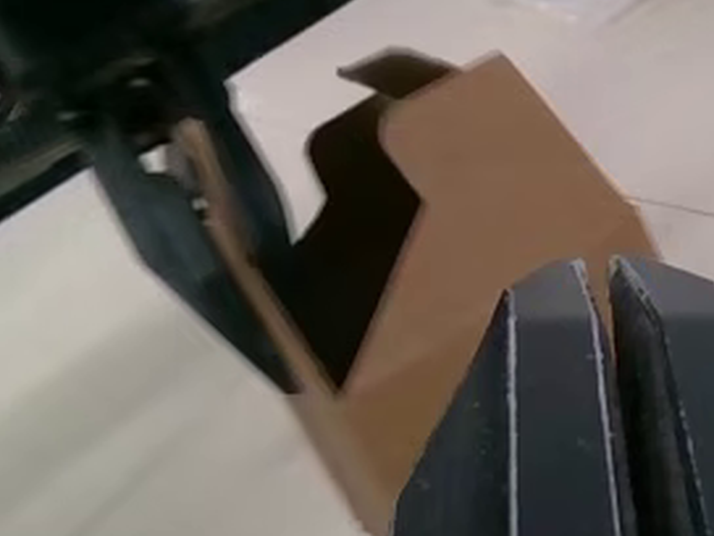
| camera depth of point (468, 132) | 17.9 centimeters |
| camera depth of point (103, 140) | 22.4 centimeters |
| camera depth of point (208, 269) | 19.9 centimeters |
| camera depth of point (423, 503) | 6.7 centimeters |
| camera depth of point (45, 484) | 43.5 centimeters |
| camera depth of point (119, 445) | 43.5 centimeters |
